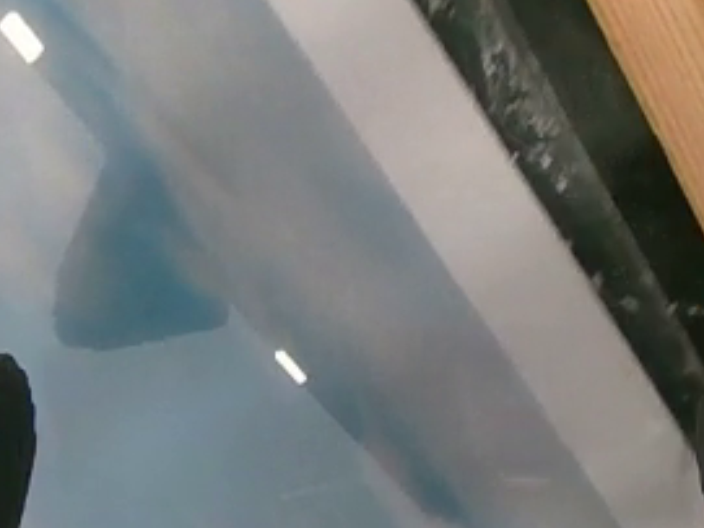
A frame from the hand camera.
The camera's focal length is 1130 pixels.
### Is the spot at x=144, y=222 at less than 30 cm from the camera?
yes

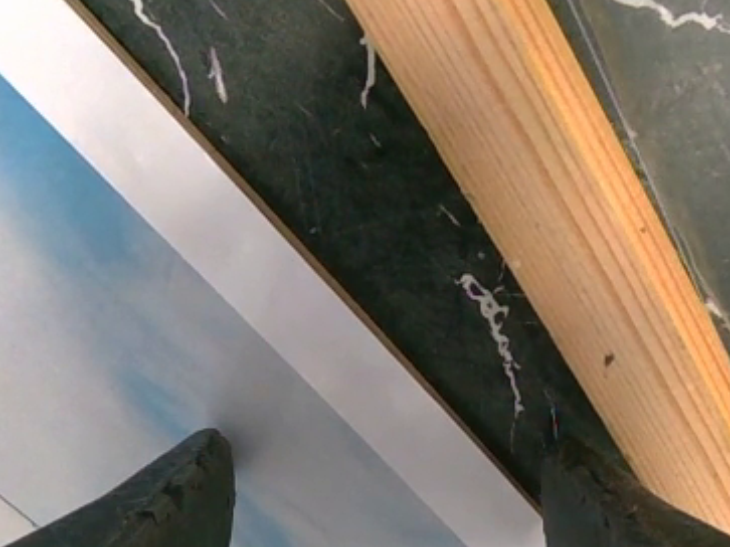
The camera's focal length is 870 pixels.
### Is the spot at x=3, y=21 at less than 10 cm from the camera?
no

